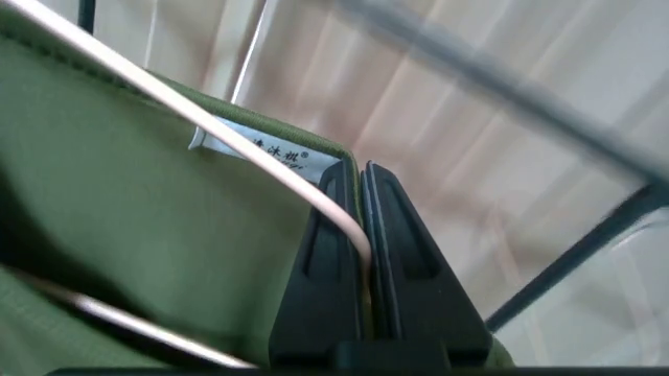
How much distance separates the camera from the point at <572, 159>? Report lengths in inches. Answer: 23
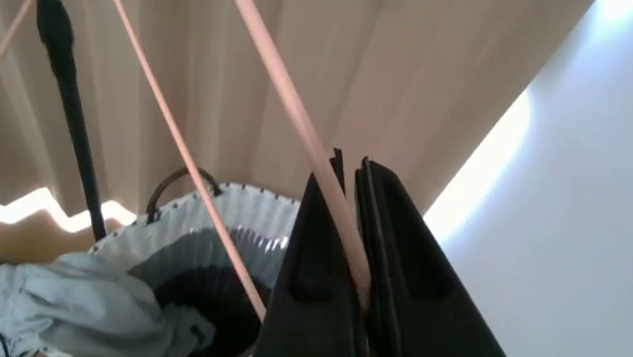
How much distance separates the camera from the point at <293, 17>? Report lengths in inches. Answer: 30
